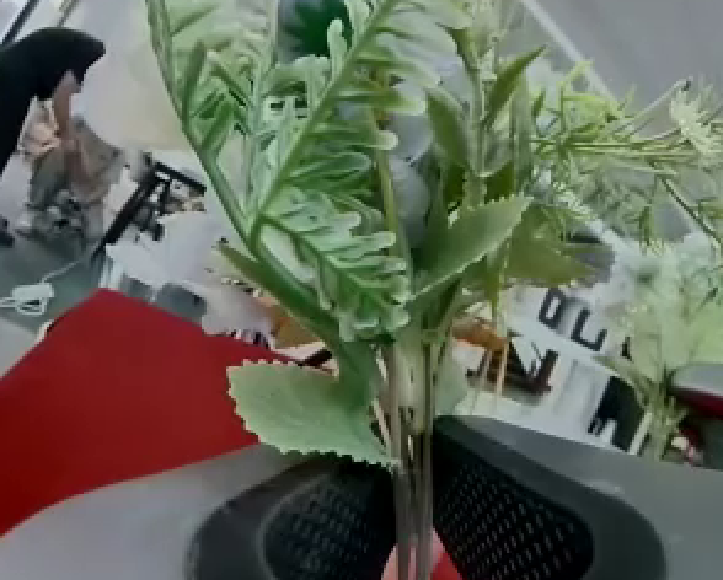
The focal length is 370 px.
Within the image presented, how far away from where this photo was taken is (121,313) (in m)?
0.53

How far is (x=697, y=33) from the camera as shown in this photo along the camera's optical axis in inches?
48.70

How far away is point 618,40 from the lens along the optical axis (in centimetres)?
160.2

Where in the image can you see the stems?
(404, 522)

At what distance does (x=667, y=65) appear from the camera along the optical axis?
155.8 centimetres

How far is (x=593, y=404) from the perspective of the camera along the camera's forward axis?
206.5 cm

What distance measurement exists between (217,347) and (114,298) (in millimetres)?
188

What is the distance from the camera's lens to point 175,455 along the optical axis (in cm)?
30.8

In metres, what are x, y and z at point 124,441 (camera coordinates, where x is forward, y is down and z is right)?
(0.291, 0.132, -0.202)

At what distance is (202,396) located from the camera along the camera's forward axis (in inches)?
17.03

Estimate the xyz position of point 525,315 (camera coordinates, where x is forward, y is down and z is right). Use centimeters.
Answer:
(114.5, 9.4, 52.9)

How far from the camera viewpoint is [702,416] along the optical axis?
0.586 ft
